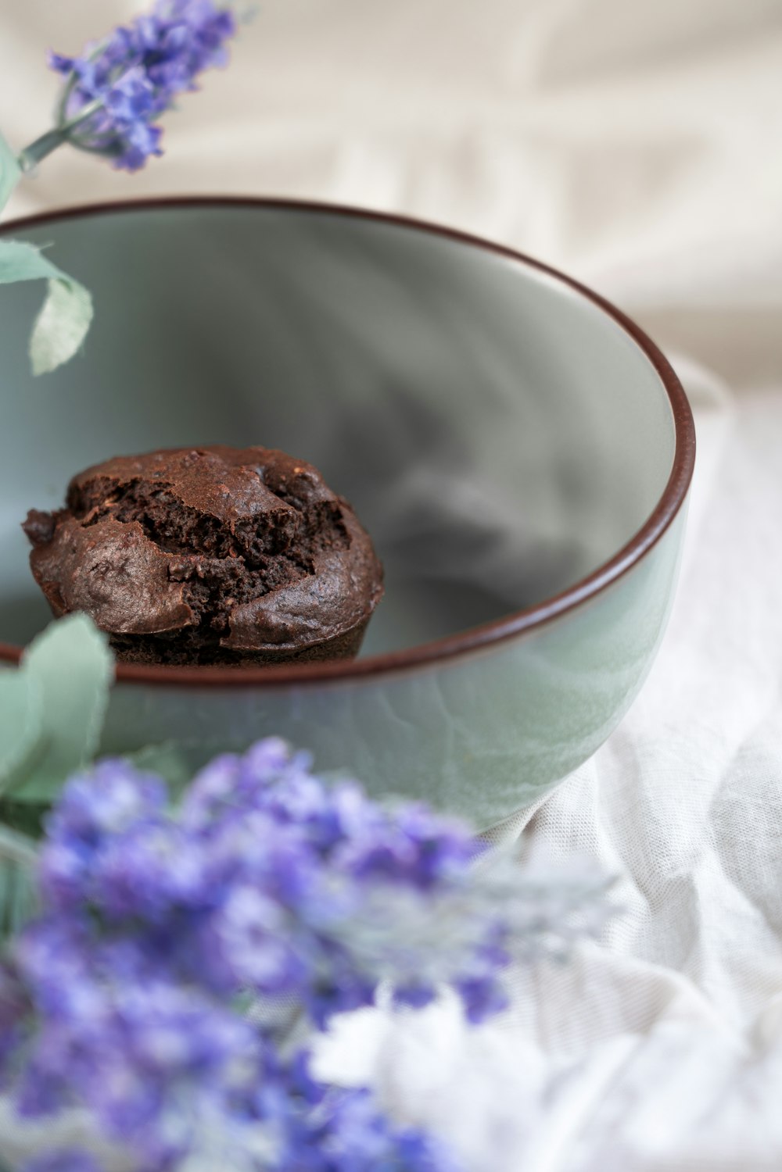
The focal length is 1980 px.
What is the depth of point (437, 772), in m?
0.338
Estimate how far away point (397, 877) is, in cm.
26.7
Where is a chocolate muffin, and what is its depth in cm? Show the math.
Pixel: (210, 558)
Edge pixels: (27, 534), (379, 579)
Span in the image = √((379 - 27)² + (579 - 534)²) = 355 px
Physical span ≈ 7.2 cm
Depth = focal length · physical span / span in the image = 1980 · 7.2 / 355 = 40.2 cm
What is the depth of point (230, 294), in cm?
48.6
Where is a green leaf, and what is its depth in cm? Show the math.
Pixel: (67, 701)
Edge pixels: (51, 799), (81, 614)
Span in the image = √((81 - 51)² + (799 - 614)²) = 187 px
Physical span ≈ 2.9 cm
Depth = focal length · physical span / span in the image = 1980 · 2.9 / 187 = 30.7 cm
